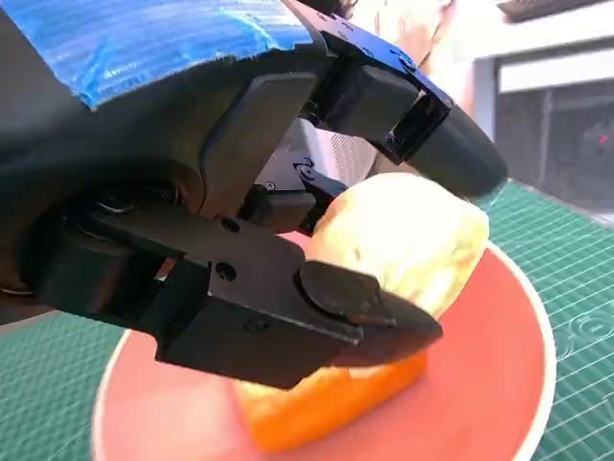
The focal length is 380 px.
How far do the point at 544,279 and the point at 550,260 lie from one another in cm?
2.3

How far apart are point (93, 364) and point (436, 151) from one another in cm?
32.8

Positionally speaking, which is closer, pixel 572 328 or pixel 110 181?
pixel 110 181

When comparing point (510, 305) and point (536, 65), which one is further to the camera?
point (536, 65)

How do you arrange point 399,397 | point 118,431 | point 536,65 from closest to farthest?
point 118,431 < point 399,397 < point 536,65

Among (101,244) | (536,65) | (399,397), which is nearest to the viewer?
(101,244)

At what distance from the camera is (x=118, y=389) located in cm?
17.0

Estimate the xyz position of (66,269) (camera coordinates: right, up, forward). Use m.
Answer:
(-0.037, -0.006, 0.058)

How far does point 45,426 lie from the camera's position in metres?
0.277

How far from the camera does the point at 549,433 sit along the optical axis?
0.629 feet

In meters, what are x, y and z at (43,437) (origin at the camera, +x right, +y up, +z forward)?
(-0.190, -0.148, 0.270)

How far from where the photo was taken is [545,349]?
0.141m

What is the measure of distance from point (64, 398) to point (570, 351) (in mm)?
363

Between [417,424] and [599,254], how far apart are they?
201 mm

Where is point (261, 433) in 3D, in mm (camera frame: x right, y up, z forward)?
(-23, -102, 191)

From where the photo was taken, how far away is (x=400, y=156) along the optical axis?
0.131 m

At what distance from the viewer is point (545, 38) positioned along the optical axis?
0.793 metres

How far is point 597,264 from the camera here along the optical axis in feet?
0.901

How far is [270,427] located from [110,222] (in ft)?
0.553

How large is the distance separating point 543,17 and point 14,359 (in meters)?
1.055

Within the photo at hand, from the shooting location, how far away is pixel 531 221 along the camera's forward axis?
0.334 meters

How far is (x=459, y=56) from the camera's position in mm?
889

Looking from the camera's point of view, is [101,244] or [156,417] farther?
[156,417]
